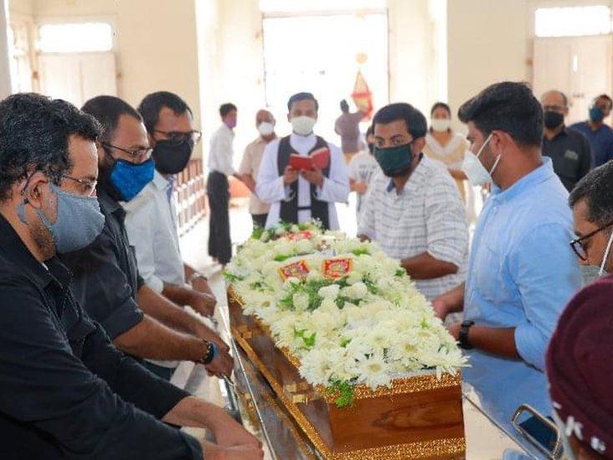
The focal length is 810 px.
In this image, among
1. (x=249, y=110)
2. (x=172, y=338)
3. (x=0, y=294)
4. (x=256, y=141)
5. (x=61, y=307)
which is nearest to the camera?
(x=0, y=294)

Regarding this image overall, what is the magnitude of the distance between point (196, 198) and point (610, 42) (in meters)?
8.68

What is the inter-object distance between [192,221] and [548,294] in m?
12.0

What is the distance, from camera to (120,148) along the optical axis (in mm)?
3402

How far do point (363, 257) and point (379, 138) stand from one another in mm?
1276

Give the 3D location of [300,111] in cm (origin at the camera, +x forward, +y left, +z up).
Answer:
(685, 5, 101)

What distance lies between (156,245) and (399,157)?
1.32 meters

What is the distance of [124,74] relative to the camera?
1604cm

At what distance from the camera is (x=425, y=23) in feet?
60.0

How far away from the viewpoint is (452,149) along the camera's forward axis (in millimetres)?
10384

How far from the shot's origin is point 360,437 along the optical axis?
2249 mm

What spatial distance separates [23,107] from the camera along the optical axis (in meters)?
2.02

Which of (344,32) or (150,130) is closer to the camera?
(150,130)

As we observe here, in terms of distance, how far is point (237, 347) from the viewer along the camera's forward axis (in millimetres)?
3758

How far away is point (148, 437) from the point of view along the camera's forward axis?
1934mm

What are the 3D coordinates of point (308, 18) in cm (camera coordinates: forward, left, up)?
(1871, -5, 488)

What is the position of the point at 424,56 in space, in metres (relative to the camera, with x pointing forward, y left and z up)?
(18.44, -2.69, 3.97)

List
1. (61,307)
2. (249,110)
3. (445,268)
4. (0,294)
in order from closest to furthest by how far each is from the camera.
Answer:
(0,294) → (61,307) → (445,268) → (249,110)

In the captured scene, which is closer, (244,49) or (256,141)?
(256,141)

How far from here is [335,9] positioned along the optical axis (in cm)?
1847

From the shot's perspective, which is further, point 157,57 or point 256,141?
point 157,57

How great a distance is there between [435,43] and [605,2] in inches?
145

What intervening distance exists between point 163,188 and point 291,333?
1695 millimetres
